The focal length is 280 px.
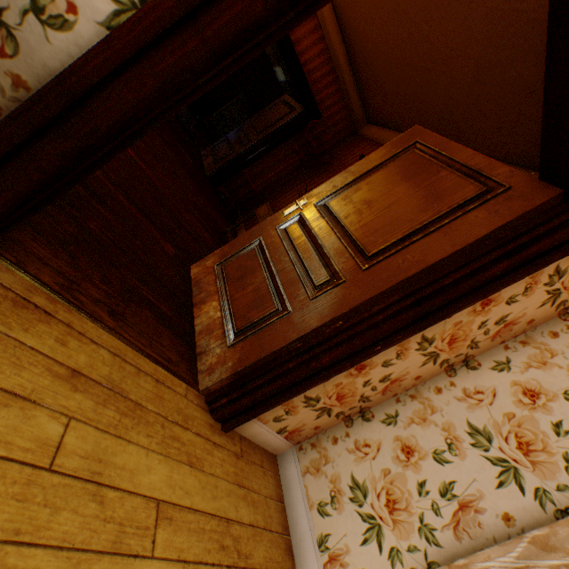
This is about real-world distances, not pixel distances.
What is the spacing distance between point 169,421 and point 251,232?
1599mm

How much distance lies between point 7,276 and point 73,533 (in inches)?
35.3

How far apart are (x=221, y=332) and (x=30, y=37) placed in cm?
157

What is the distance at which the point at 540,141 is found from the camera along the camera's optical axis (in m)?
1.44

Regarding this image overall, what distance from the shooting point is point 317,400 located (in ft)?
6.19

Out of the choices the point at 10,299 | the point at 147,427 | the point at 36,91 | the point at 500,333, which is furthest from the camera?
the point at 500,333

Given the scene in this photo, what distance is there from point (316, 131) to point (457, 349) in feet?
15.0

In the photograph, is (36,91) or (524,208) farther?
(524,208)

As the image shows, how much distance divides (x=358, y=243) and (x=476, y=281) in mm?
683

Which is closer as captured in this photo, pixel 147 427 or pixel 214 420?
pixel 147 427

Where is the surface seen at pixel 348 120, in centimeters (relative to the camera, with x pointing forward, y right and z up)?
(550, 125, 317)

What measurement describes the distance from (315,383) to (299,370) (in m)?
0.13

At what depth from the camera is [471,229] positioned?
1542 millimetres

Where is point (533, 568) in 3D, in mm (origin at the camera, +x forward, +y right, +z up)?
(1234, 1082, -1232)

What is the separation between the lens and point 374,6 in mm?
3521

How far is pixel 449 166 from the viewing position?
1.89m

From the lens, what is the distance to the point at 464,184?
5.68ft

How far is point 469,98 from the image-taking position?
2.93m

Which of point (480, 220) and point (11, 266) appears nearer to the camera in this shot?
point (11, 266)

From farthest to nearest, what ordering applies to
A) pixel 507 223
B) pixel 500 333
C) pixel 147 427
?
pixel 500 333 → pixel 507 223 → pixel 147 427

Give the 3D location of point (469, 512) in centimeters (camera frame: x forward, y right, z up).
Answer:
(150, 98, -120)

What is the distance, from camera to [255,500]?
168cm

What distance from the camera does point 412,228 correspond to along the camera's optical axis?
1718 mm
